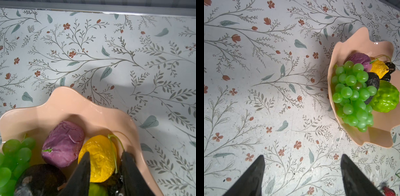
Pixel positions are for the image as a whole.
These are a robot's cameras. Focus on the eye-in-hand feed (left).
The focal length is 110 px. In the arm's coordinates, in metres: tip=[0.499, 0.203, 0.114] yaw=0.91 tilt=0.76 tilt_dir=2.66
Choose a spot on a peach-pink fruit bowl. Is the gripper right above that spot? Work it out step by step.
Peach-pink fruit bowl: pixel (64, 96)
Going straight down, the gripper lands at: (112, 148)
Gap right in the picture ~ -0.067 m
Gap up in the picture ~ 0.066 m
Picture right, in the arm's axes = (cos(yaw), sin(yaw)) = (cos(0.91), sin(0.91)) = (0.614, 0.790)
Picture up, in the arm's axes = (-sin(yaw), cos(yaw)) = (-0.790, 0.614)
Move = gap right * picture right + gap up * picture up = -0.067 * (0.614, 0.790) + 0.066 * (-0.790, 0.614) = (-0.093, -0.012) m
Target = tip + move = (0.499, 0.203) + (-0.093, -0.012) = (0.406, 0.191) m
Length of the move = sqrt((-0.093)**2 + (-0.012)**2) = 0.094 m
Lined up (within 0.02 m)? 0.094 >= 0.02, so no
